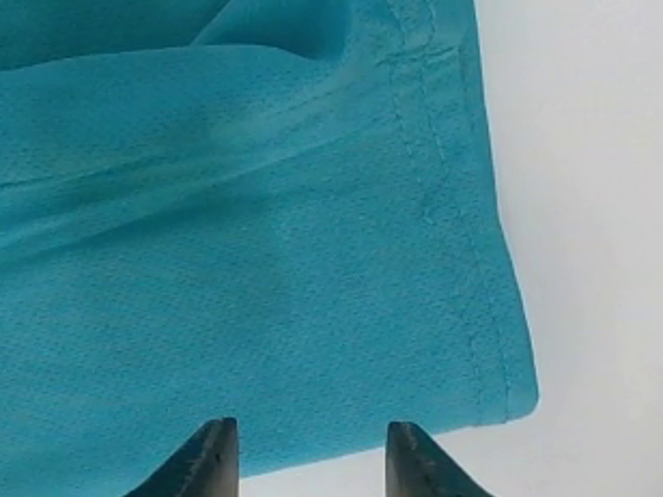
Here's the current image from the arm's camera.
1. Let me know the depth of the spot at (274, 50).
17.6cm, roughly.
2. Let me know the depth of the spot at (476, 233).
20.0cm, roughly.
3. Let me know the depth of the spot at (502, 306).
20.3cm, roughly.
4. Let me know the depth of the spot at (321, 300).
20.4cm, roughly.
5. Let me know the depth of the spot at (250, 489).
23.8cm, roughly.
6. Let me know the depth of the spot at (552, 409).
23.7cm, roughly.
